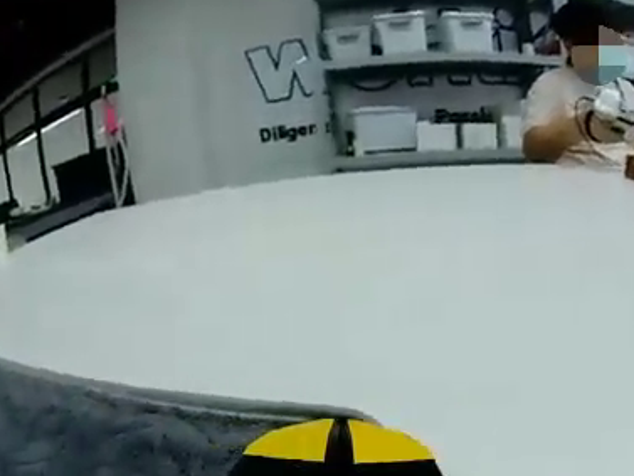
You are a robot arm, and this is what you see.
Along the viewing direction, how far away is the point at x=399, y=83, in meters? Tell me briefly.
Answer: Looking through the camera, the point at x=399, y=83 is about 2.346 meters away.
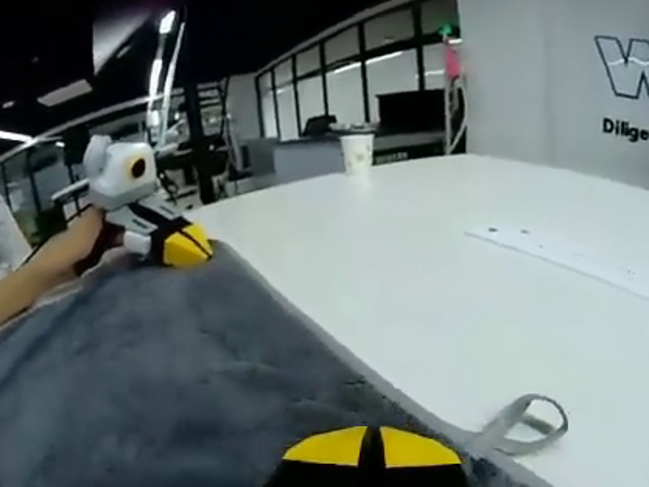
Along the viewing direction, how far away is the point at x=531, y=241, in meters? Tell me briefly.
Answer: Looking through the camera, the point at x=531, y=241 is about 0.274 meters away.
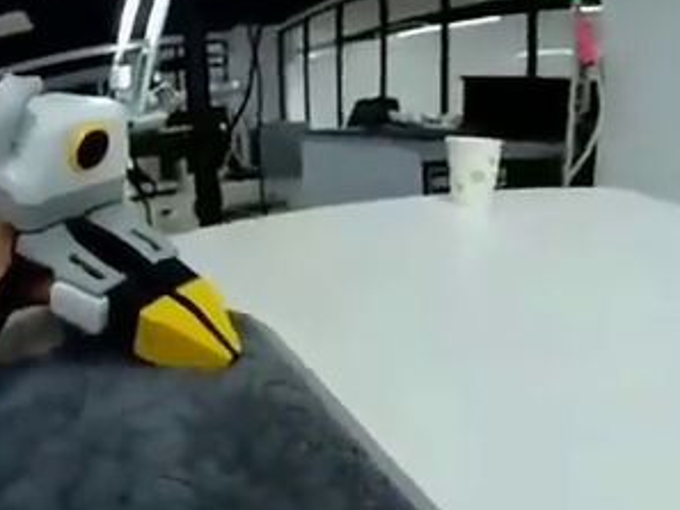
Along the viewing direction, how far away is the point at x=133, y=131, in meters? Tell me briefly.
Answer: Looking through the camera, the point at x=133, y=131 is about 0.463 meters away.
